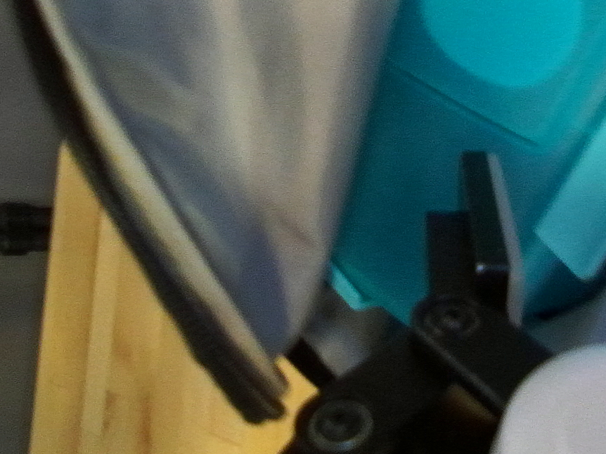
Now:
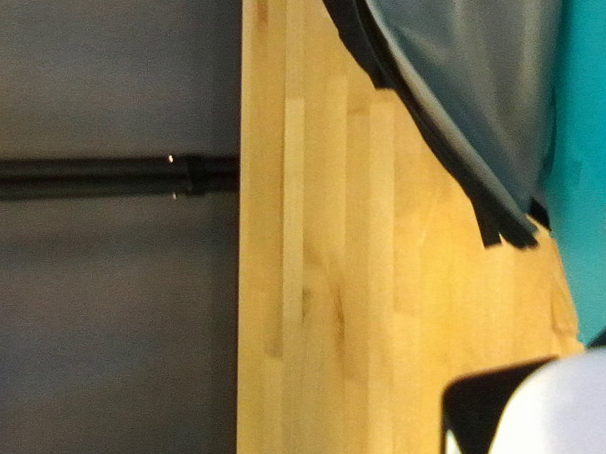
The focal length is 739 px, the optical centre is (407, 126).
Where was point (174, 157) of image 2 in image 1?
out of view
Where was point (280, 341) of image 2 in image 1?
out of view
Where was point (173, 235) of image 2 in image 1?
out of view
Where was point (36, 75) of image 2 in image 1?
out of view
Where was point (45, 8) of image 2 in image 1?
out of view
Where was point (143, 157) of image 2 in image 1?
out of view
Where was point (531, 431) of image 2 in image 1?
on the gripper
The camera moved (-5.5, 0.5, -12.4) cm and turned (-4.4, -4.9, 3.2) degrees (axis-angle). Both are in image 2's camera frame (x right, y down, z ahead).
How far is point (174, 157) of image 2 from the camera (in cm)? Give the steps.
Same point in image 1: out of view, so can't triangulate
Depth by eye ≈ 82.7 cm
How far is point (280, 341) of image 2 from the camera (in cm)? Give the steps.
Same point in image 1: out of view, so can't triangulate
Depth by eye ≈ 65.4 cm
